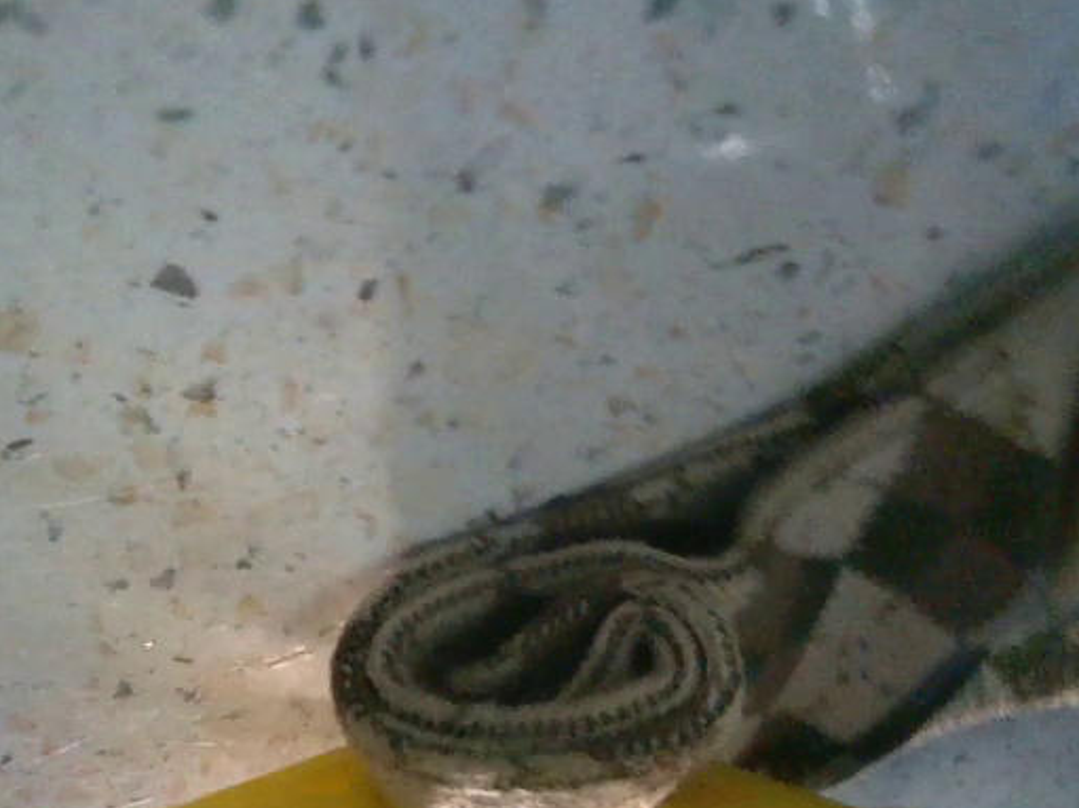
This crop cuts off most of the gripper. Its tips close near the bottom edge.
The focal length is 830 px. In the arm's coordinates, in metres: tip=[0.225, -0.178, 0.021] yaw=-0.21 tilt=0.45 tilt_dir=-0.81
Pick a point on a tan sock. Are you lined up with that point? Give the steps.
Tan sock: at (537, 665)
Where the gripper would land: (515, 785)
Error right in the picture ~ 0.002 m
Error up in the picture ~ 0.021 m
Picture right, in the arm's axes = (cos(yaw), sin(yaw)) = (cos(-0.21), sin(-0.21)) = (0.978, -0.208)
Picture up, in the arm's axes = (-sin(yaw), cos(yaw)) = (0.208, 0.978)
Move = error right * picture right + error up * picture up = 0.002 * (0.978, -0.208) + 0.021 * (0.208, 0.978) = (0.006, 0.020) m
Target = tip + move = (0.225, -0.178) + (0.006, 0.020) = (0.231, -0.158) m
Length of the move = sqrt(0.006**2 + 0.020**2) = 0.021 m
Lined up (within 0.02 m)? 0.021 >= 0.02, so no
